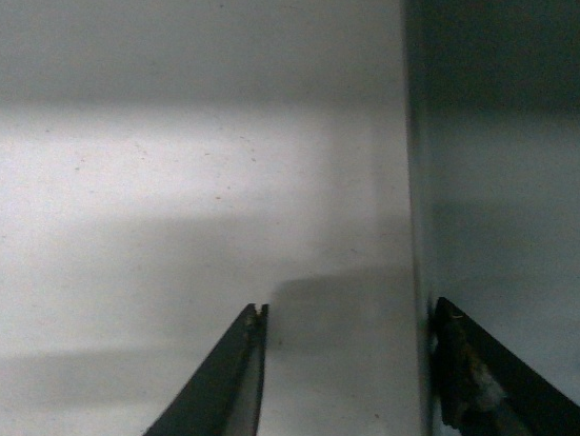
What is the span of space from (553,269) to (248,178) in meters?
0.08

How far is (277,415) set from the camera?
0.10 metres

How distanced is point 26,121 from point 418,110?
0.10 meters

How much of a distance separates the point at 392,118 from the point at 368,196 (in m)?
0.02

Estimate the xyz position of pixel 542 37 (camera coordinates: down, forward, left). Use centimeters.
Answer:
(-4.7, 10.9, -6.6)

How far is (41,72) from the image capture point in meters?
0.11

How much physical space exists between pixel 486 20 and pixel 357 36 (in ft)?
0.11

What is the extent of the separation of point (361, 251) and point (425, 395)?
1.57 inches

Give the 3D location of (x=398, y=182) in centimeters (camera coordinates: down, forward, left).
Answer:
(-0.9, 10.7, -2.7)

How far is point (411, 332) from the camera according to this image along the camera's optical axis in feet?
0.33

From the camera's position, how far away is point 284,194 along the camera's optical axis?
0.10m

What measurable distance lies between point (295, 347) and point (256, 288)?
0.055 ft

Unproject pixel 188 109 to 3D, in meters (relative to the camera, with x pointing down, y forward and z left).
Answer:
(-0.028, 0.113, 0.026)

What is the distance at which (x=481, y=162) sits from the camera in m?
0.11

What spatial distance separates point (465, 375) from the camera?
8.4 cm

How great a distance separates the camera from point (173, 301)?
10.3 cm

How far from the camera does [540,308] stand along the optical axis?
10.1 cm

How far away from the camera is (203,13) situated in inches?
4.49
